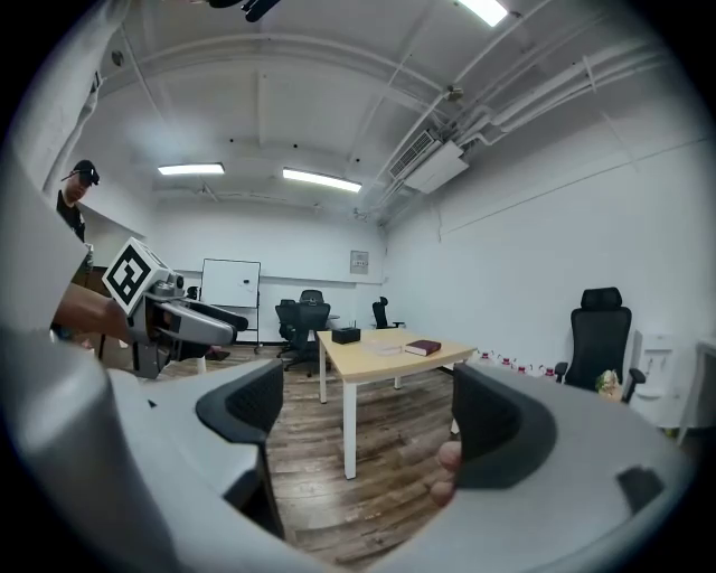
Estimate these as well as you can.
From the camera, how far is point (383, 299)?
3.12 metres
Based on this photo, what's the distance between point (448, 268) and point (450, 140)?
1.68 metres
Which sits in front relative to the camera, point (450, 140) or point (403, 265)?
point (450, 140)
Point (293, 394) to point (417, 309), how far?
2.30 metres
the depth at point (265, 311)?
3.11 metres
